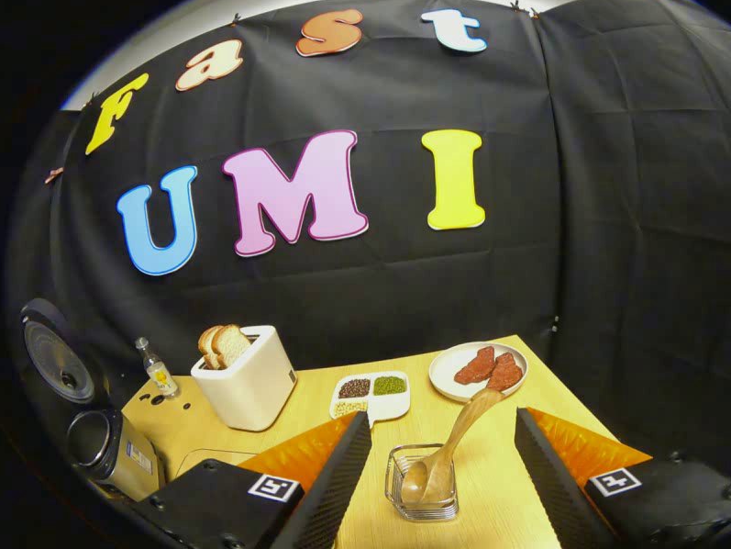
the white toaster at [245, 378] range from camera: 46.7 centimetres
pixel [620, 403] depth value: 58.9 centimetres
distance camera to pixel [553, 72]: 64.2 centimetres
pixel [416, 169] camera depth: 72.1 centimetres
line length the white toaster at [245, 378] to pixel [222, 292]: 36.2 centimetres
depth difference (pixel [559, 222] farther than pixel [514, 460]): 48.5 centimetres
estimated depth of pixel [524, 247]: 78.6 centimetres
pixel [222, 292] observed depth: 74.5 centimetres
